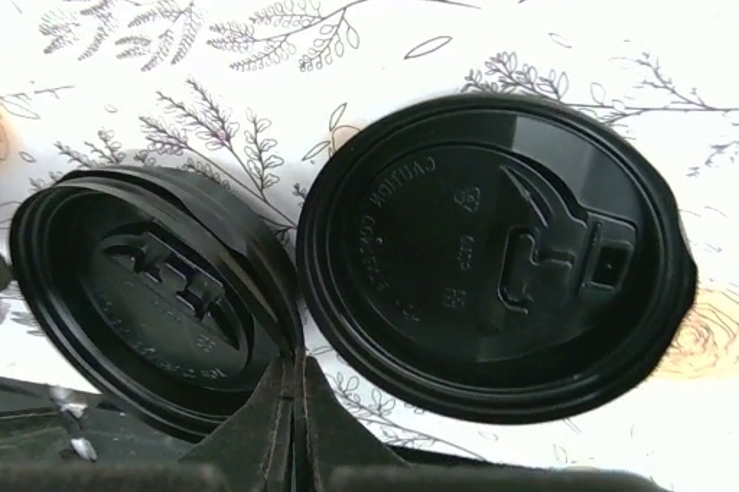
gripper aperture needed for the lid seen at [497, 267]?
About 9 cm

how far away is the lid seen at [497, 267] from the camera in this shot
About 15 cm

